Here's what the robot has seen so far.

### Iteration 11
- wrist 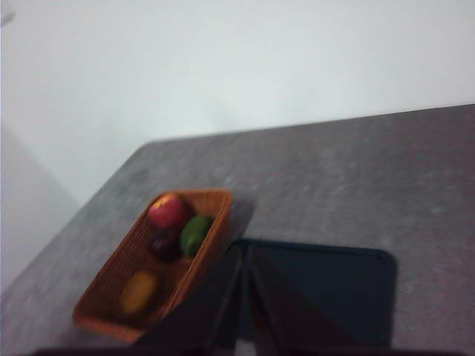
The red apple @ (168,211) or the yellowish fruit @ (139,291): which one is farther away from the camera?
the red apple
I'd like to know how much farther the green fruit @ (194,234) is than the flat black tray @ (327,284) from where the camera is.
~96 mm
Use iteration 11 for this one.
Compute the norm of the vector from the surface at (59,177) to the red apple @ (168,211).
~1004 mm

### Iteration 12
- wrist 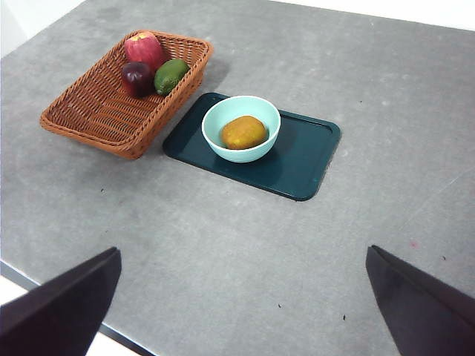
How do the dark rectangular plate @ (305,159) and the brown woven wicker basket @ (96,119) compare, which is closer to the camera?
the dark rectangular plate

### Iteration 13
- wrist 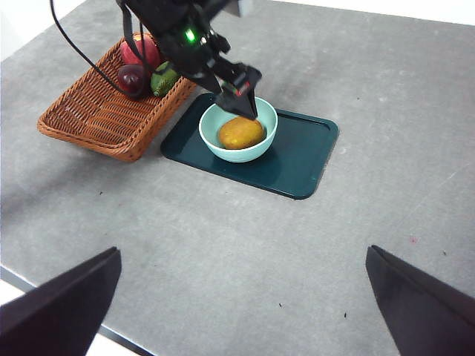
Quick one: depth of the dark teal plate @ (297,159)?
~522 mm
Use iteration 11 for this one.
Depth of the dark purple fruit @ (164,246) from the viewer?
~574 mm

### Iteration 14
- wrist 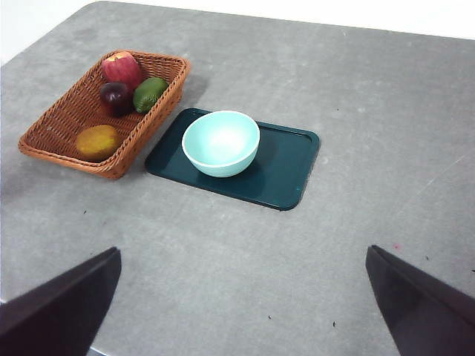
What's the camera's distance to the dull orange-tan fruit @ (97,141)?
~542 mm

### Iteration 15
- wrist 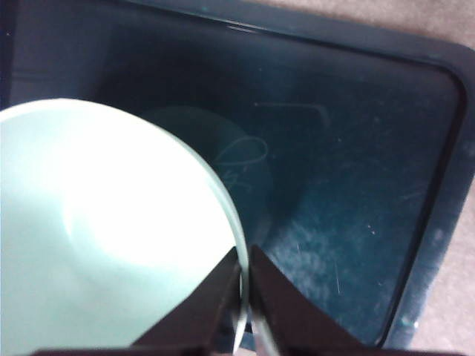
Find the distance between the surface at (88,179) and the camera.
~151 mm
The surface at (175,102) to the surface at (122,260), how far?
~80 mm
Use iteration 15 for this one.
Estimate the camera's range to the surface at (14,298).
~135 mm
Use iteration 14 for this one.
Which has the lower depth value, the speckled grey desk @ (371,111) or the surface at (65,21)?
the speckled grey desk @ (371,111)

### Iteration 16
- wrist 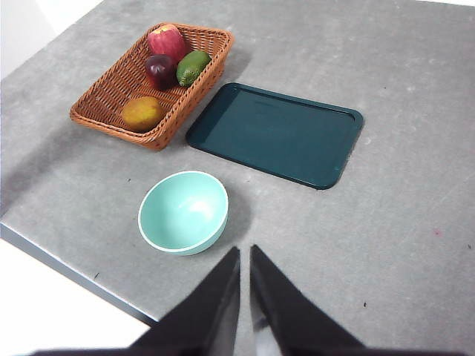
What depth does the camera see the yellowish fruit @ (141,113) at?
~559 mm
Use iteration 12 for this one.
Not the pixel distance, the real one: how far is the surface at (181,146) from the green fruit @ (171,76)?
~133 mm
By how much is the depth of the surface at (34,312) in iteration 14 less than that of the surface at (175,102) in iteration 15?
79 mm
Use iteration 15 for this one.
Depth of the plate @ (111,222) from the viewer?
~158 mm
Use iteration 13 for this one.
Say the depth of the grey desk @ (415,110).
~563 mm
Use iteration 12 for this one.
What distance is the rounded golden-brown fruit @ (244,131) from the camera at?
~508 mm
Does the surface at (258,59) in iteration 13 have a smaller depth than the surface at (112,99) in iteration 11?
yes
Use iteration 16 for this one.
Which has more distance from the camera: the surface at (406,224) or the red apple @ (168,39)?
the red apple @ (168,39)
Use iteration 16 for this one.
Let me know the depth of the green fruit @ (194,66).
~600 mm
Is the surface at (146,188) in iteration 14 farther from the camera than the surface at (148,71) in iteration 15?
yes
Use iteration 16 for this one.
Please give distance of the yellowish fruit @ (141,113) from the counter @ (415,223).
~444 mm
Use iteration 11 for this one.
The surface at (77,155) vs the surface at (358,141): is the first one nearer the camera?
no
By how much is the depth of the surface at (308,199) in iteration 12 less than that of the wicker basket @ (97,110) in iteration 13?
146 mm
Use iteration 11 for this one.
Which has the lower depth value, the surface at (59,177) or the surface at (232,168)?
the surface at (232,168)
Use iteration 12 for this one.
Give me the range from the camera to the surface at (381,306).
~112 mm
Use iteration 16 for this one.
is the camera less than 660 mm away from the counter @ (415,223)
yes
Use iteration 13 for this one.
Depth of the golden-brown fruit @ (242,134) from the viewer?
~505 mm
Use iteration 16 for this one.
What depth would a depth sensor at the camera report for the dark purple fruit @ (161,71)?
~607 mm
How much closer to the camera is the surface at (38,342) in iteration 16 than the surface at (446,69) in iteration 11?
200 mm
